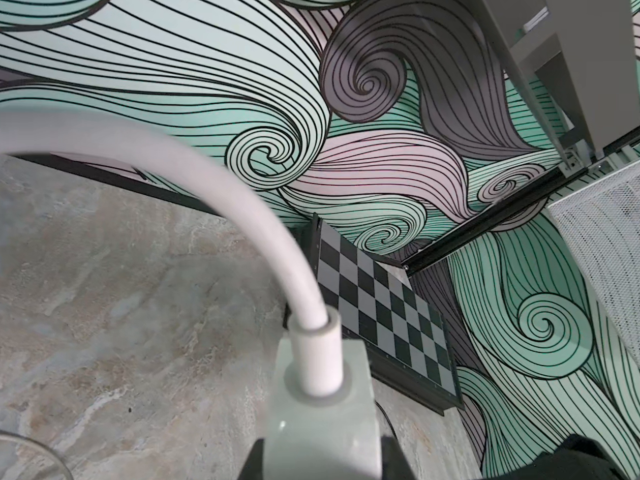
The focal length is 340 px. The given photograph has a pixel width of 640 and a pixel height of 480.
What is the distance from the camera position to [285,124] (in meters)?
0.416

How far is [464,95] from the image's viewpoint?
0.452 m

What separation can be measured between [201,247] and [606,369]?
2.142ft

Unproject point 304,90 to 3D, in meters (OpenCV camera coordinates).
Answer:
(-0.017, -0.153, 0.386)

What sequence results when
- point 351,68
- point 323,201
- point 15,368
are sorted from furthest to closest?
point 323,201 > point 351,68 > point 15,368

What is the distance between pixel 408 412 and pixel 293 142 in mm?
411

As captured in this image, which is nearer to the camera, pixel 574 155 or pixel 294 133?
pixel 294 133

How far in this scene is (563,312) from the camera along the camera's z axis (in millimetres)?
602

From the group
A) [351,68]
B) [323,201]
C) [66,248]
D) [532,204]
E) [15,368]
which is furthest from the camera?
[532,204]

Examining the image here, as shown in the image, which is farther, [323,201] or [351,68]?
[323,201]

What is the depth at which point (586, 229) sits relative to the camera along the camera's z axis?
528 mm

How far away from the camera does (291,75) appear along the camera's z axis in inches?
14.54

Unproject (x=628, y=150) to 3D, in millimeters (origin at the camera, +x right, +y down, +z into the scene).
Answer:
(497, -134, 560)

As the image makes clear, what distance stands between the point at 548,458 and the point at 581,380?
0.537m

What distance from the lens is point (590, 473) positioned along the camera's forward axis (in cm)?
15.7

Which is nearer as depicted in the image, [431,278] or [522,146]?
[522,146]

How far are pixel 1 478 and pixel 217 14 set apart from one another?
1.165ft

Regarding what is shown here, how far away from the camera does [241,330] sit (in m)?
0.381

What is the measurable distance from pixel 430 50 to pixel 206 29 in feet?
0.772

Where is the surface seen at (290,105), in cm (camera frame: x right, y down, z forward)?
(-3.5, -14.2, 39.7)

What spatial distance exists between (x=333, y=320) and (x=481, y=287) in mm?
704

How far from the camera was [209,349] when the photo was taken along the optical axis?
34.3 centimetres

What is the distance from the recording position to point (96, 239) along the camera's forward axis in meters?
0.321
